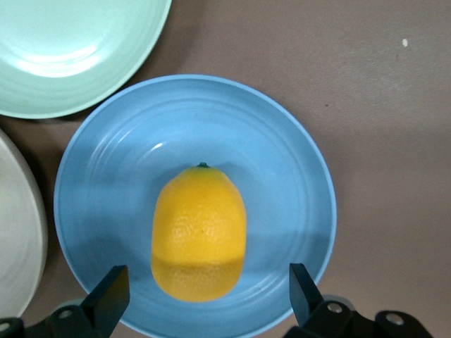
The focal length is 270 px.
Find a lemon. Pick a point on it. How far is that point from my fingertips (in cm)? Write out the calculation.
Where the fingertips would meet: at (209, 269), depth ≈ 16.4 cm
Lemon: at (199, 217), depth ≈ 15.1 cm
Ahead = object depth − fingertip depth = 15.1 − 16.4 = -1.3 cm
Right of the fingertips ≈ -0.4 cm
Down from the fingertips ≈ -3.3 cm
Straight-line distance = √(ahead² + right² + down²) = √((-1.3)² + (-0.4)² + (-3.3)²) = 3.6 cm
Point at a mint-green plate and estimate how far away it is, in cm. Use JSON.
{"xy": [69, 53], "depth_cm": 18.9}
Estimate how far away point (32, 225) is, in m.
0.20
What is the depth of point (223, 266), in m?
0.15
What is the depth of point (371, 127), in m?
0.19
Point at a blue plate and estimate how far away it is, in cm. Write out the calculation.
Pixel: (165, 124)
Edges: (55, 206), (335, 206)
Size in pixels = 335 − 55 = 280 px
True size ≈ 19.2 cm
Distance = focal length × true size ÷ size in pixels = 270 × 19.2 ÷ 280 = 18.5 cm
